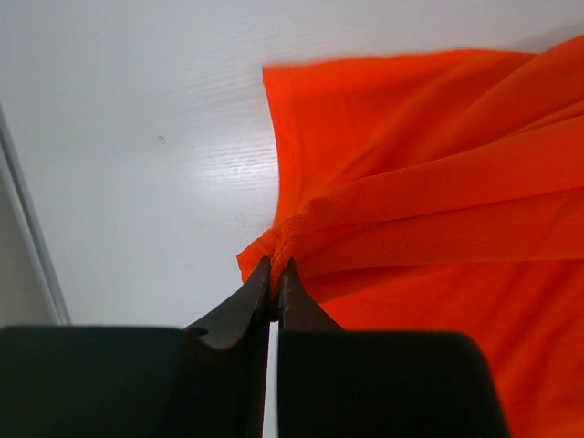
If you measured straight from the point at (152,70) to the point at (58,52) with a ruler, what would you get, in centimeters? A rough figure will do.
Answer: 9
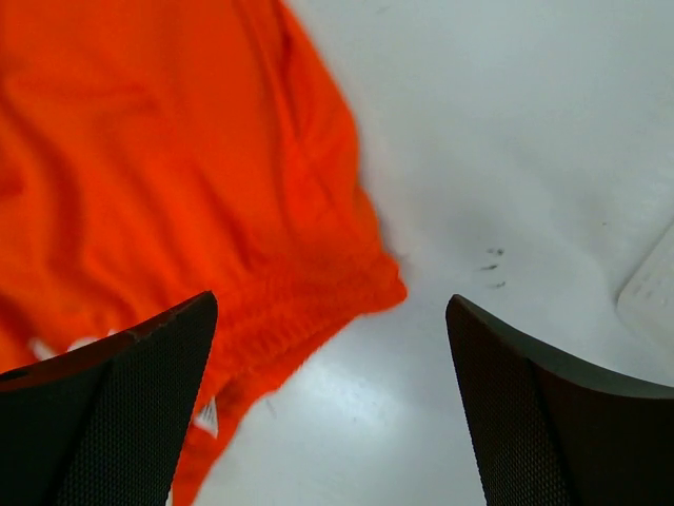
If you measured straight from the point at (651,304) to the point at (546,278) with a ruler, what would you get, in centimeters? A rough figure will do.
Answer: 8
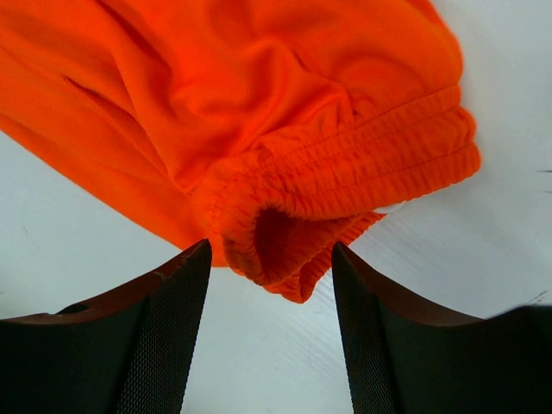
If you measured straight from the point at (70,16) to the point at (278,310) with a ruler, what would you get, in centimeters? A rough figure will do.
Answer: 23
